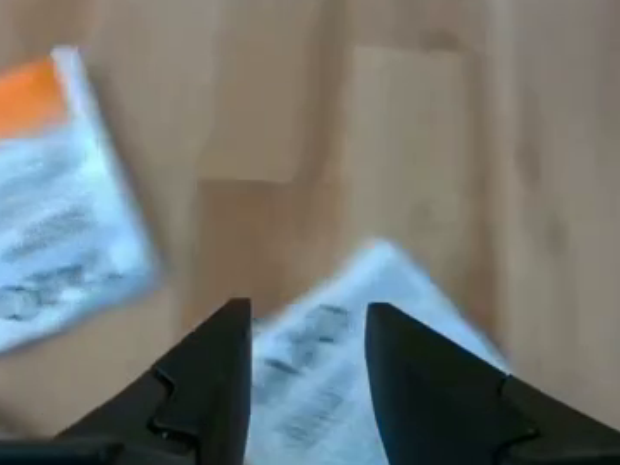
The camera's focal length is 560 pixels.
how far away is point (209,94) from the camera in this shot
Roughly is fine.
about 17 centimetres
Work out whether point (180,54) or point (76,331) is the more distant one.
point (180,54)
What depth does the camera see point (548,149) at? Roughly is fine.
about 17 centimetres
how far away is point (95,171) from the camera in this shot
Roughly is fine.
about 16 centimetres
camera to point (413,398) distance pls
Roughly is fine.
about 8 centimetres
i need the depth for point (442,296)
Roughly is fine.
about 15 centimetres
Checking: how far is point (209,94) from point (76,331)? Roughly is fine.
about 8 centimetres
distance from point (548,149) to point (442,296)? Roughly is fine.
about 6 centimetres
